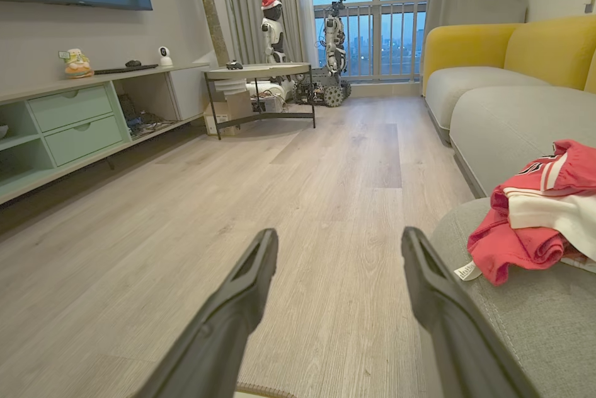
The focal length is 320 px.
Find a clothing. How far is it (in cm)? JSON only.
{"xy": [582, 205], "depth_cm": 31.6}
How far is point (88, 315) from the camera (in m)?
0.826
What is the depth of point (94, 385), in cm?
64.2
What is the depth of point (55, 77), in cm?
172.3
